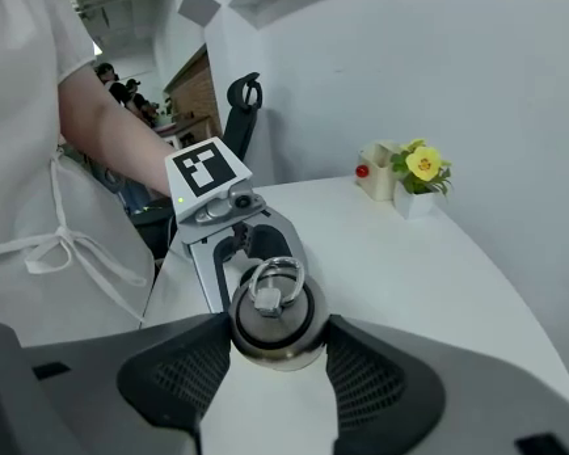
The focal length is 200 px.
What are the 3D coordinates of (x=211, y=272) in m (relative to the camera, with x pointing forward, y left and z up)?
(0.188, 0.072, -0.044)

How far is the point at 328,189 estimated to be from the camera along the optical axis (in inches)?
19.58

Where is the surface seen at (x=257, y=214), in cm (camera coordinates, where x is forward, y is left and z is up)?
(23.5, 3.2, 1.6)

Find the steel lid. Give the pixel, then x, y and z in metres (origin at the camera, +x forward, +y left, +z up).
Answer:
[277, 310], at (0.089, 0.003, -0.039)

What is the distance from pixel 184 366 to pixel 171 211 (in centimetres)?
78.1

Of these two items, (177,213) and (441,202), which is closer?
(177,213)

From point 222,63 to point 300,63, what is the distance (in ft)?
1.783

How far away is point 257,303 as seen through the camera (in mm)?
93

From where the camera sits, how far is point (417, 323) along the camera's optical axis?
0.224 metres

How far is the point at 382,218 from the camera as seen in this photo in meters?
0.393

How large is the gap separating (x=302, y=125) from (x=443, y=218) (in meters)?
0.783

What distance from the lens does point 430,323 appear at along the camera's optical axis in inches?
8.61

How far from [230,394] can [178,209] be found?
21.5 centimetres

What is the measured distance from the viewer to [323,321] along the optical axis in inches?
3.44

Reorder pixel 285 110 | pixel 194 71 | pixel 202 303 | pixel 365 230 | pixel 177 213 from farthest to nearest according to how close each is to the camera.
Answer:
pixel 194 71
pixel 285 110
pixel 365 230
pixel 202 303
pixel 177 213

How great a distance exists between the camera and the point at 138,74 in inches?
137.06

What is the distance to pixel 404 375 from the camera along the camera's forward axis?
42 mm

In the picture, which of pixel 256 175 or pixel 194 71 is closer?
pixel 256 175
